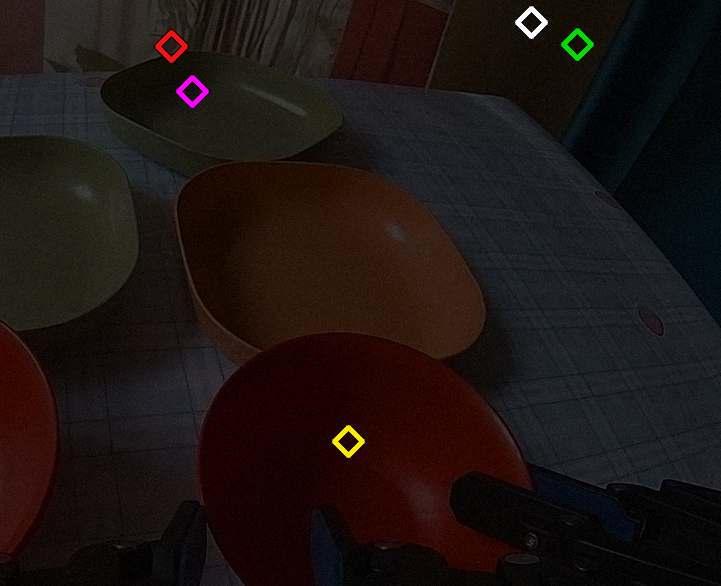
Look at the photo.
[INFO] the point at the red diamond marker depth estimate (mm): 513
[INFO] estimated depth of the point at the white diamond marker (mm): 591
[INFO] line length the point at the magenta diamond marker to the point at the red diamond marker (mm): 145
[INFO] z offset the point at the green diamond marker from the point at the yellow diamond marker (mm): 419
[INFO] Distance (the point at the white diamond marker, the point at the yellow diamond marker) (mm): 539
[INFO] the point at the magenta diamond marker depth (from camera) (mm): 407
